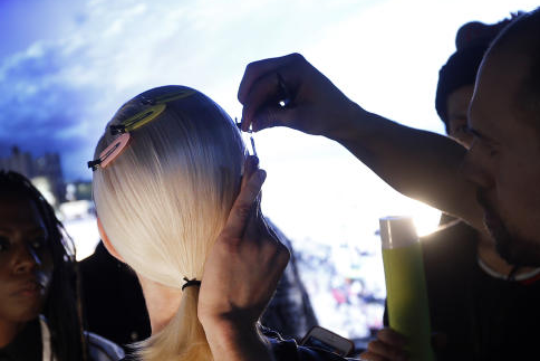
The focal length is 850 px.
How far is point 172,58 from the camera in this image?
4.11 metres

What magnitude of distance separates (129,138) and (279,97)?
0.45 metres

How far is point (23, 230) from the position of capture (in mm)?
1830

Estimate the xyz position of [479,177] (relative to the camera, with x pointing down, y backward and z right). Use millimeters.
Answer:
(-4, -1064, 251)

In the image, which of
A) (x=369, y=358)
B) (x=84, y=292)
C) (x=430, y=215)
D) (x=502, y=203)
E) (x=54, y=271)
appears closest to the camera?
(x=502, y=203)

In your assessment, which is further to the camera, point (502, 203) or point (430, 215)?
point (430, 215)

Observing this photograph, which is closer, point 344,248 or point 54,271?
point 54,271

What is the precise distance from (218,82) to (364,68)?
72 centimetres

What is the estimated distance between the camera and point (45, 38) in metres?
4.40

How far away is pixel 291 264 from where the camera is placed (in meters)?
3.20

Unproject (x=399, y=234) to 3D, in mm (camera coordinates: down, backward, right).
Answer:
(86, -1404, 207)

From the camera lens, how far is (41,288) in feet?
5.91

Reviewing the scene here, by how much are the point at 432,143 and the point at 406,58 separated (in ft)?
6.78

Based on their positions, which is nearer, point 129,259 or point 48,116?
point 129,259

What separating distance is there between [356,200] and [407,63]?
0.62m

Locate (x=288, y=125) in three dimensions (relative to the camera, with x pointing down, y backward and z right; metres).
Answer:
(-0.09, -1.47, 0.03)

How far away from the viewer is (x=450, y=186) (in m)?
1.60

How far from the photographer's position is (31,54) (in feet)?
14.6

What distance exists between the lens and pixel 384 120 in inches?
62.5

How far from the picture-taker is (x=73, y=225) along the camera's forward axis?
4321mm

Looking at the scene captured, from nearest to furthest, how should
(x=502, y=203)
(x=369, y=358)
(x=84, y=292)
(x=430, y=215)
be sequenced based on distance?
(x=502, y=203) → (x=369, y=358) → (x=84, y=292) → (x=430, y=215)

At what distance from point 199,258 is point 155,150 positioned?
0.14 meters

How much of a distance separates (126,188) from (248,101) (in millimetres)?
388
